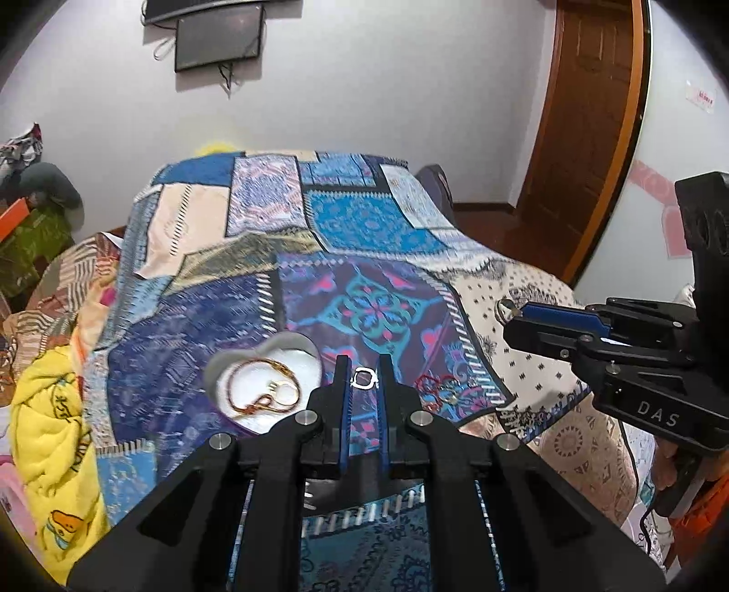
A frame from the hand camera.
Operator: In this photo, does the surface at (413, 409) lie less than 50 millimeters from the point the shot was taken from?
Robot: no
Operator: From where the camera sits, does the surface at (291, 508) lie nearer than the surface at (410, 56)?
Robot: yes
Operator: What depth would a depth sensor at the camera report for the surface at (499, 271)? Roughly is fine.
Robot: 390 millimeters
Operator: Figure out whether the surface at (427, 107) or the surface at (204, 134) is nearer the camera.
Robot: the surface at (204, 134)
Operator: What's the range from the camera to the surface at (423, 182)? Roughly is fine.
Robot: 1514 millimeters
